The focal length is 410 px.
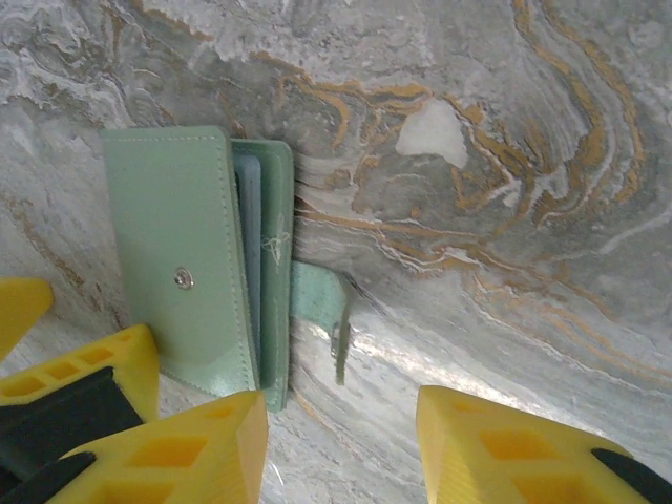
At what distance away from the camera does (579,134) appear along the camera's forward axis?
0.346ft

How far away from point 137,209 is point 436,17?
124mm

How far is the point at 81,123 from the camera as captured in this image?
0.181 metres

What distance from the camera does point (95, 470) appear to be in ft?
0.197

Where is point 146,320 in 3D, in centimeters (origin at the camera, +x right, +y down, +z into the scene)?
(-8.0, 2.9, 17.2)

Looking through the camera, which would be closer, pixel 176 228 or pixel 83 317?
pixel 176 228

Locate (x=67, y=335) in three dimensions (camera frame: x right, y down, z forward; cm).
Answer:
(-14.6, 4.5, 22.0)

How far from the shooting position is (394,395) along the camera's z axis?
0.145 m

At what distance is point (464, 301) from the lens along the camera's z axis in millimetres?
128

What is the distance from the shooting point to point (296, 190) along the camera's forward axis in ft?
0.471

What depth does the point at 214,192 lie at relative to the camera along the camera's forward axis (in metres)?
0.133

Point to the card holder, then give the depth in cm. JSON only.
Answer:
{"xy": [172, 242], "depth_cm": 15.0}

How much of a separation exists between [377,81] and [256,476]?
11.0cm

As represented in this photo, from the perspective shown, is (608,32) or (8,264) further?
(8,264)

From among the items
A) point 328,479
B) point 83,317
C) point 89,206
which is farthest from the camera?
point 83,317

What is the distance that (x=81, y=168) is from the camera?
18.7 centimetres

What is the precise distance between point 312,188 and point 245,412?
0.082 meters

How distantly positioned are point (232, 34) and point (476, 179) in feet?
0.316
